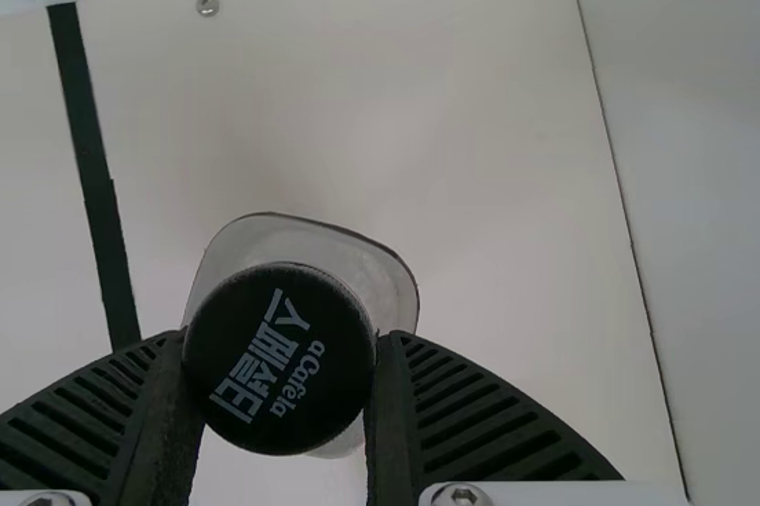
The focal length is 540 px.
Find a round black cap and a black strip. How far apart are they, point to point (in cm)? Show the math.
Round black cap: pixel (281, 337), depth ≈ 10.6 cm
Black strip: pixel (99, 200), depth ≈ 32.5 cm
Difference across the image ≈ 14.6 cm
Depth difference = 32.5 - 10.6 = 21.9 cm
Distance = √(difference across the image² + depth difference²) = √(14.6² + 21.9²) = 26.3 cm
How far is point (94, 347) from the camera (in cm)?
32.2
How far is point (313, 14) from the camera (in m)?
0.329
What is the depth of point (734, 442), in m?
0.279
